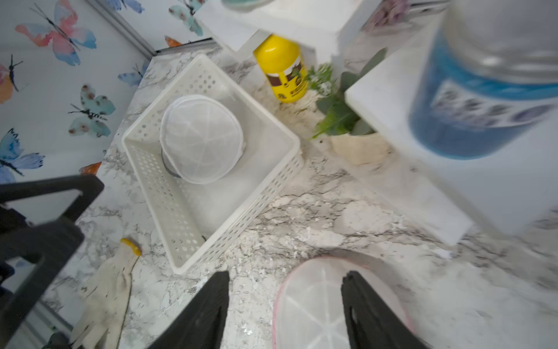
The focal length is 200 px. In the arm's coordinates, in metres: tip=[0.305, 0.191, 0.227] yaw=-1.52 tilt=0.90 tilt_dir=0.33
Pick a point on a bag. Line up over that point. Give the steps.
Bag: at (320, 305)
Spot straight below the gripper: (324, 270)
Gap right in the picture ≈ -0.004 m
Gap up in the picture ≈ -0.032 m
Picture right, in the arm's axes = (cos(yaw), sin(yaw)) = (cos(-1.52), sin(-1.52)) = (0.051, -0.999)
Picture up, in the arm's axes = (-sin(yaw), cos(yaw)) = (0.999, 0.051)
Move = gap right × picture right + gap up × picture up = -0.004 × (0.051, -0.999) + (-0.032) × (0.999, 0.051) = (-0.032, 0.002) m
Target = tip + move = (0.305, 0.191) + (-0.032, 0.002) = (0.273, 0.193) m
Distance to move = √((-0.032)² + 0.002²) = 0.032 m
Lined up to begin with (within 0.02 m)? 0.032 ≥ 0.02, so no
